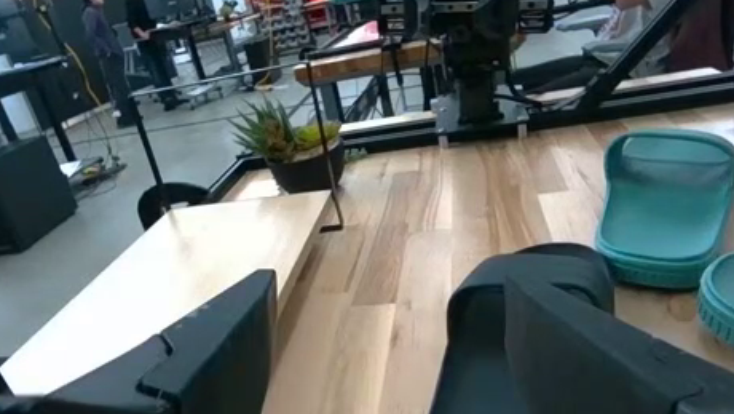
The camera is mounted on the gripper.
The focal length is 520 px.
Point 623,224 is at a depth of 42 centimetres.
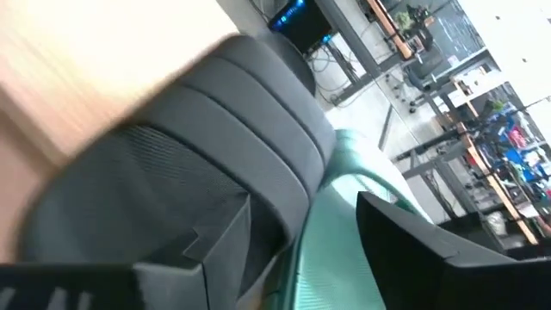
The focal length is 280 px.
Point 485,226 is at a depth of 293 centimetres.
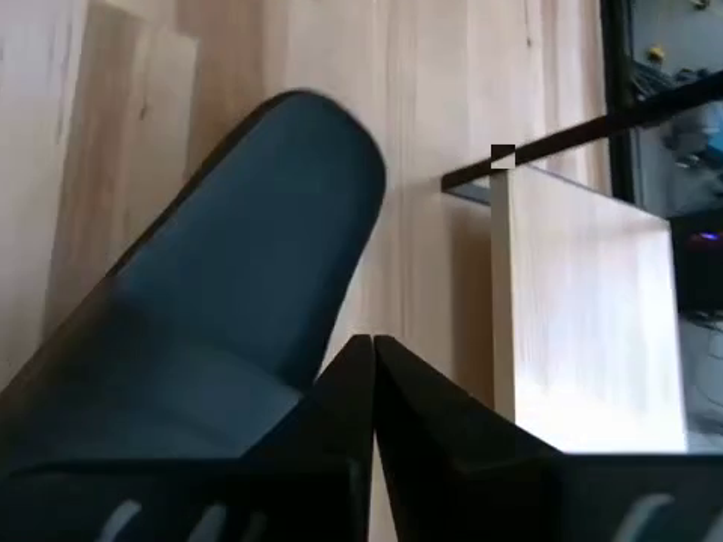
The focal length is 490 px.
Point 318,420 is at a depth of 7 centimetres.
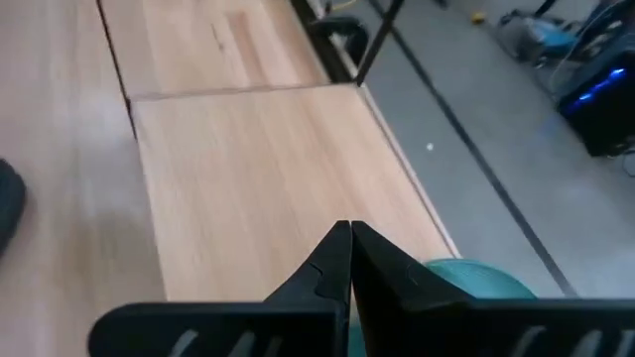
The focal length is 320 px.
Point 552,76 is at a depth of 255 centimetres.
